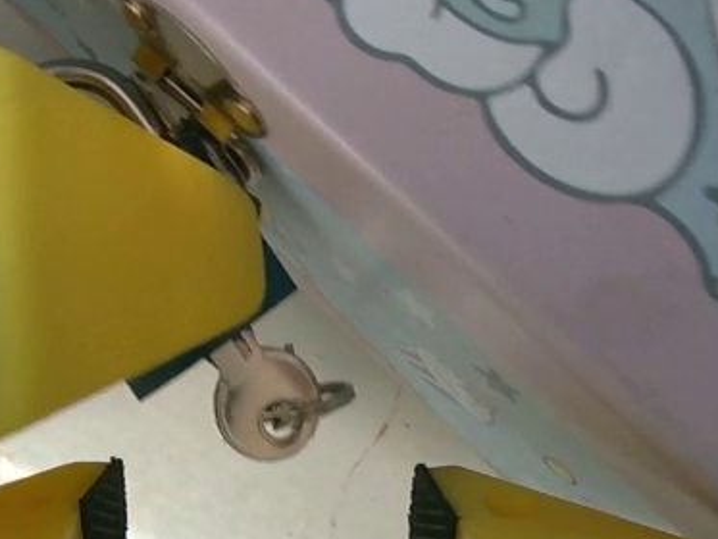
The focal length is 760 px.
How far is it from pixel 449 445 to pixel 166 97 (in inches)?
4.20

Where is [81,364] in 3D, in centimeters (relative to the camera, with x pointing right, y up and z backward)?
(-2.4, -0.8, -6.4)

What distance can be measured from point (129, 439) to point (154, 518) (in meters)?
0.02

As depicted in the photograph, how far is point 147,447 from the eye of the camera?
17.1 cm

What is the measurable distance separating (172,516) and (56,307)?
12.3 centimetres

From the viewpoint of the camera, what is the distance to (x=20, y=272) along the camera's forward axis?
0.06 meters

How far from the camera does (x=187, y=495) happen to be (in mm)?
171

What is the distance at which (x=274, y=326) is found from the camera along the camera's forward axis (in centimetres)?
17.2

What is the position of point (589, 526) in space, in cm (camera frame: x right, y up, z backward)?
(2.2, -2.5, -7.9)

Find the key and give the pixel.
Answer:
(266, 409)

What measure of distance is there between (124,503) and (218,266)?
1.35 inches

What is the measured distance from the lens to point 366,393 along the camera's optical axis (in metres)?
0.17

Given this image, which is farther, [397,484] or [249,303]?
[397,484]

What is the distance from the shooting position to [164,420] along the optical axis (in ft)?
0.56

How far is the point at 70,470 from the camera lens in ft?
0.28

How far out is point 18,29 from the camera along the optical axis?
0.17 metres

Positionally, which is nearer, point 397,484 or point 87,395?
point 87,395

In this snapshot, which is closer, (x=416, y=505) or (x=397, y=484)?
(x=416, y=505)
